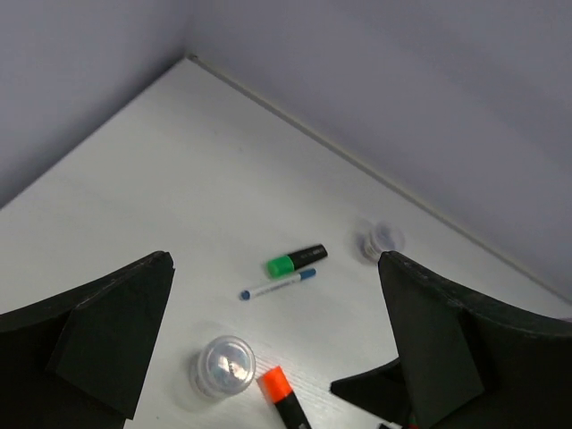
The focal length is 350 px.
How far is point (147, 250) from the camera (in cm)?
42.9
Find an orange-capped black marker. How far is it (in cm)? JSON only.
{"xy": [279, 389], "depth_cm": 40.0}
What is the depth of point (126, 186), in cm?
46.2
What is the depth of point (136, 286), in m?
0.115
